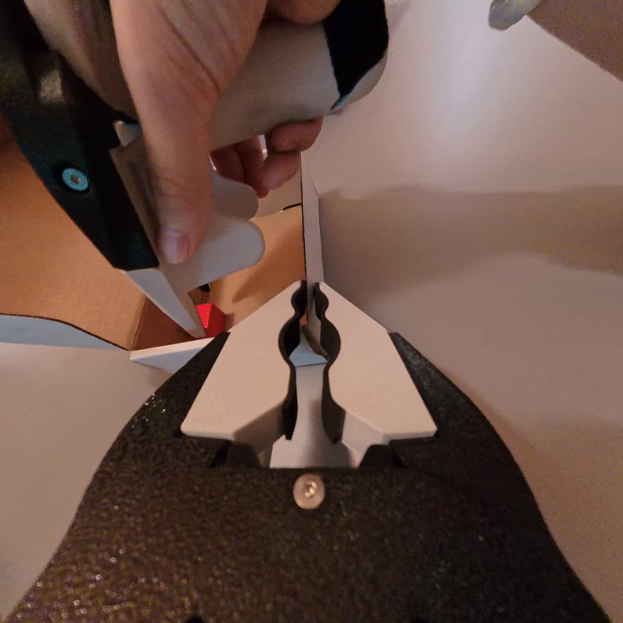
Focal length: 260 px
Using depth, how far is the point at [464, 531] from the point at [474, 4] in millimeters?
489
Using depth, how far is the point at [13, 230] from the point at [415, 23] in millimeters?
462
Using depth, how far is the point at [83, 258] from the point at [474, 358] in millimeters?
234
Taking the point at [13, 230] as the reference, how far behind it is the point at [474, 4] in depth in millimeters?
147
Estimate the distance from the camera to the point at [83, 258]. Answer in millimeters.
159
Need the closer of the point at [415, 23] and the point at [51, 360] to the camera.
point at [51, 360]
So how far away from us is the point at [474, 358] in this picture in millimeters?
141
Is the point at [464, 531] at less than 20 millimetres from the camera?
No
